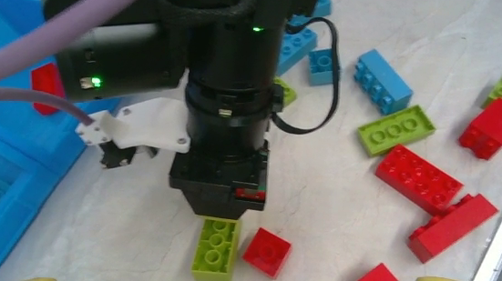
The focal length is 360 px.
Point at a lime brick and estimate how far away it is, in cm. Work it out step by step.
Location: (217, 250)
Edge pixels: (196, 245), (235, 254)
Apparent size = √((235 − 196)² + (254 − 245)²) = 40 px
Real size ≈ 3.5 cm
Depth = focal length × real size / apparent size = 360 × 3.5 / 40 = 31.5 cm
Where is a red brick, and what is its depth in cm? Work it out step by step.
Location: (267, 252)
Edge pixels: (249, 243), (284, 262)
Apparent size = √((284 − 249)² + (262 − 243)²) = 40 px
Real size ≈ 3.4 cm
Depth = focal length × real size / apparent size = 360 × 3.4 / 40 = 30.6 cm
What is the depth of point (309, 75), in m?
0.398
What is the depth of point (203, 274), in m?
0.294
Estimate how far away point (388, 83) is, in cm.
33.9
